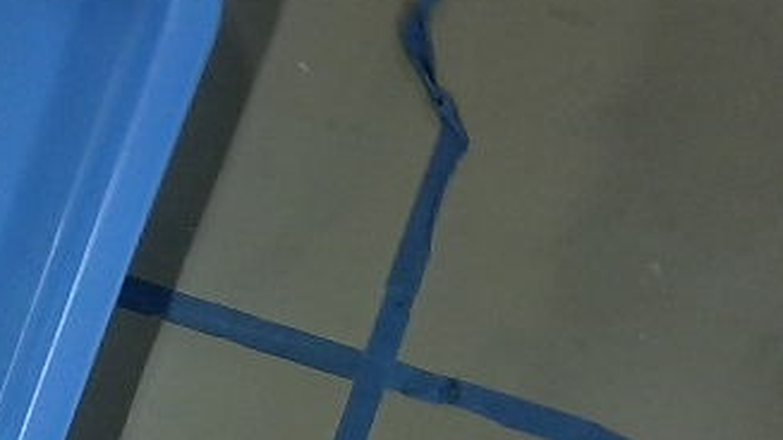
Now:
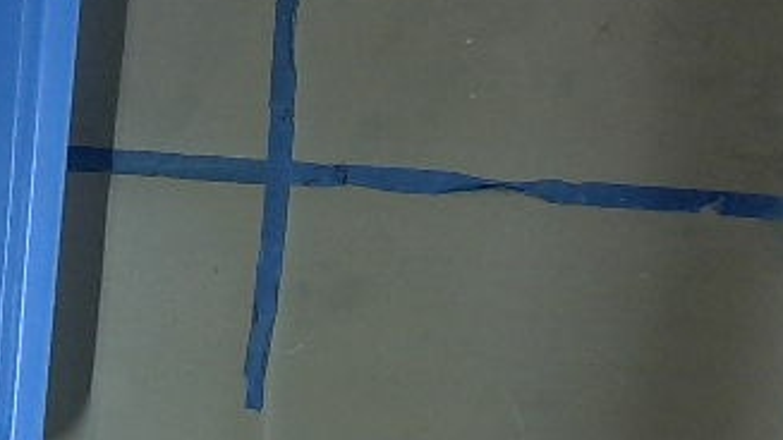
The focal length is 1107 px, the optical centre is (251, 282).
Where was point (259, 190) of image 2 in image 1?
[345, 385]
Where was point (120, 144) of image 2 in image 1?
[185, 287]
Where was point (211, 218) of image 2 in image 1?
[277, 407]
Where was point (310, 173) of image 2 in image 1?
[413, 380]
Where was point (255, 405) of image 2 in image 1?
out of view
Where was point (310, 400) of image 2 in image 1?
out of view
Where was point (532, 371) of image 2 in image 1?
out of view
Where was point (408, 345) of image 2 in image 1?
out of view
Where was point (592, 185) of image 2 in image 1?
out of view
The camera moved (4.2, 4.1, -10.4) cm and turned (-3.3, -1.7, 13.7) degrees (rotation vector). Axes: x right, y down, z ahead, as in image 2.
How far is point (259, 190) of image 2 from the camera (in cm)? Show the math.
In image 1: (345, 385)
Lens distortion: small
With the camera's turn undone = (345, 385) rotated by (3.3, 1.7, -13.7) degrees = (392, 293)
Shift in x = 392 - 259 = 133 px
Pixels from centre = 392 - 251 = 141 px
Depth = (focal length * move right - pixels from centre * move ahead) / shift = (1107 * 4.2 - 141 * (-10.4)) / 133 = (4649.4 - (-1466.4)) / 133 = 6115.8 / 133 = 46.0 cm
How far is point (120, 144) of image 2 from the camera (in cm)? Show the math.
In image 1: (185, 287)
Lens distortion: small
With the camera's turn undone = (185, 287) rotated by (3.3, 1.7, -13.7) degrees = (213, 235)
Shift in x = 213 - 120 = 93 px
Pixels from centre = 213 - 251 = -38 px
Depth = (focal length * move right - pixels from centre * move ahead) / shift = (1107 * 4.2 - (-38) * (-10.4)) / 93 = (4649.4 - 395.2) / 93 = 4254.2 / 93 = 45.7 cm
